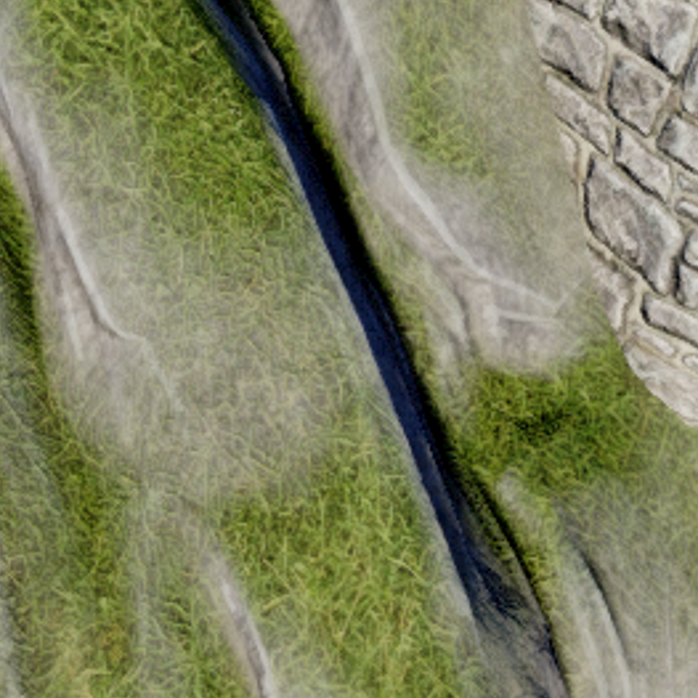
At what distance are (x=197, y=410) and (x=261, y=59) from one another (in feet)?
7.61

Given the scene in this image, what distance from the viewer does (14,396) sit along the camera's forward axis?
14.9 feet

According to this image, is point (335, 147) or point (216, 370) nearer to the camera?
point (216, 370)

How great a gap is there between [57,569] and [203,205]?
1802 millimetres

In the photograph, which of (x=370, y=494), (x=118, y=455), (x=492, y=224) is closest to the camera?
(x=370, y=494)

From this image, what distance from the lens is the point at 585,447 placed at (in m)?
5.40

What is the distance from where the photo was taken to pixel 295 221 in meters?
4.27

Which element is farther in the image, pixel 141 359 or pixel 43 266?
pixel 43 266

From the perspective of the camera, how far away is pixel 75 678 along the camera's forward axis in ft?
14.5

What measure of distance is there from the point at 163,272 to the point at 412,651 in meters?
2.11

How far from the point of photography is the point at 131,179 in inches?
170

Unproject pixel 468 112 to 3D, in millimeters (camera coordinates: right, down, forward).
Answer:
(758, -1507, 5153)

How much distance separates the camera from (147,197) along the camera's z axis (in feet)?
14.2

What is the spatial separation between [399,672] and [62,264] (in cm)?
255

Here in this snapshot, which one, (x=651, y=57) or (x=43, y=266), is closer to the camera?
(x=651, y=57)

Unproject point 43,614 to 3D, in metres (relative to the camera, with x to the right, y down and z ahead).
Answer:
(-1.36, 1.13, 4.44)

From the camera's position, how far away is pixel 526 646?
473 cm

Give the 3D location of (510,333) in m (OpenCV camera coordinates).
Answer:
(1.07, -0.14, 5.57)

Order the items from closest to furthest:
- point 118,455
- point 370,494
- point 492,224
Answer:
point 370,494
point 118,455
point 492,224

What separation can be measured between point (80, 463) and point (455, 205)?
2494 millimetres

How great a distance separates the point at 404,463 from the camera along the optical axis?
424 cm

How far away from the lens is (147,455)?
14.6 ft

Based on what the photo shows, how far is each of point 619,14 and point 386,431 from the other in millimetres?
2561
